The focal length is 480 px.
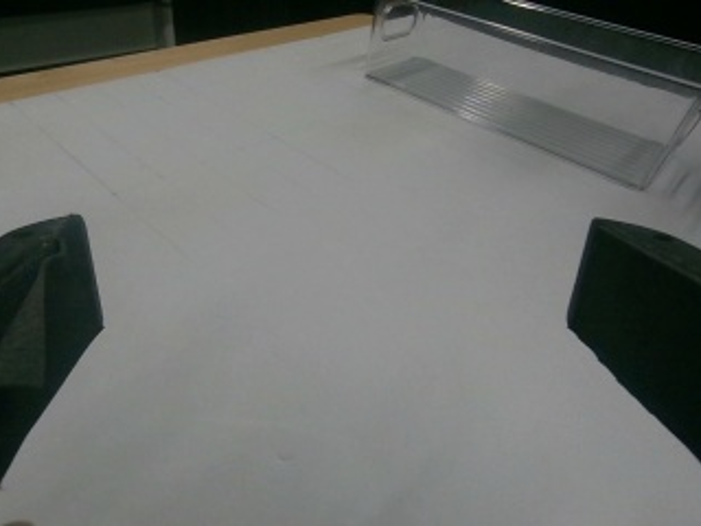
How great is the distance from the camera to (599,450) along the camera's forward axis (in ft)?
0.606

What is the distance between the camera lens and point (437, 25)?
0.385 meters

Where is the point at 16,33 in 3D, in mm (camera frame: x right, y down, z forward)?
(-1032, -709, 1378)

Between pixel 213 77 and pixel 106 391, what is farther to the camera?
pixel 213 77

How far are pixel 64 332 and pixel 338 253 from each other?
0.597 feet

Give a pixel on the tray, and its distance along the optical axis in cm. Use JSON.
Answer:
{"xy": [548, 93], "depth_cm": 36.2}

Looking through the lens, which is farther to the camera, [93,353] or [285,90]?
[285,90]

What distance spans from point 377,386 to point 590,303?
11.6 centimetres

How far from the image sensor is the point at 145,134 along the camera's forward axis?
31.7cm

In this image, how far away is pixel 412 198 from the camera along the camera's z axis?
0.992 ft

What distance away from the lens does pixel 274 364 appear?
19.1 cm

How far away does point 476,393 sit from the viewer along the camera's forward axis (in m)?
0.196

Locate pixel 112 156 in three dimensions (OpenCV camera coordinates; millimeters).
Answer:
(-152, -68, 291)

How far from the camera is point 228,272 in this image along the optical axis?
227 millimetres

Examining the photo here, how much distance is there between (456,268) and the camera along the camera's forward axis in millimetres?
256

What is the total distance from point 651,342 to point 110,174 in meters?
0.284

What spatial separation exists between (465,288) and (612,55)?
0.252 metres

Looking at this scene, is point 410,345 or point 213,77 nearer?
point 410,345
